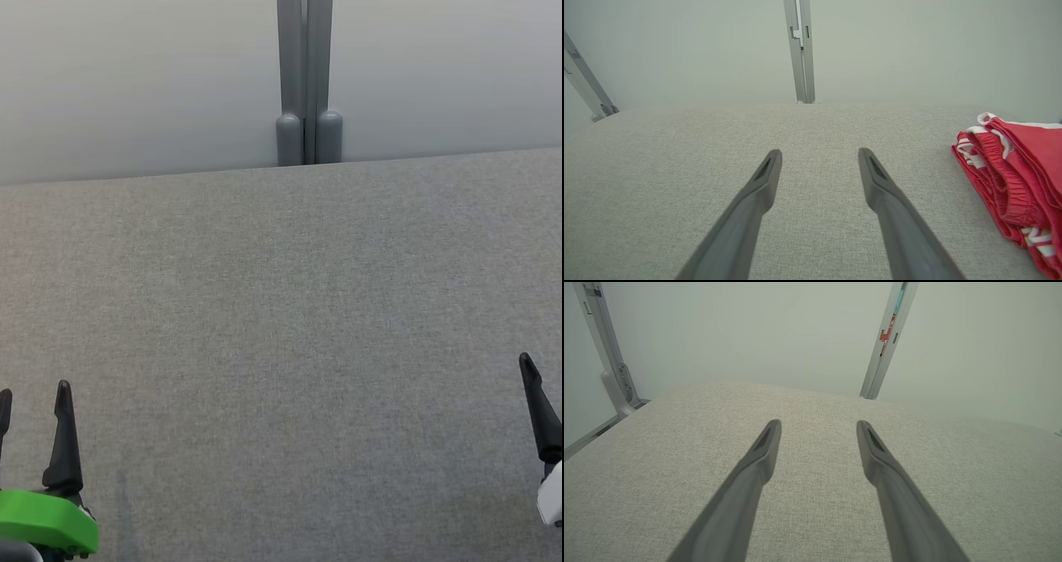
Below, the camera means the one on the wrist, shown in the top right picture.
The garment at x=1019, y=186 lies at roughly 17 centimetres from the camera.
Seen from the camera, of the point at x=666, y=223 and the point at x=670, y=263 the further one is the point at x=666, y=223.
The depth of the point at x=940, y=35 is 58 centimetres.
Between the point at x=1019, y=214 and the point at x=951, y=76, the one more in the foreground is the point at x=1019, y=214.
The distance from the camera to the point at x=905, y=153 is 29 centimetres.
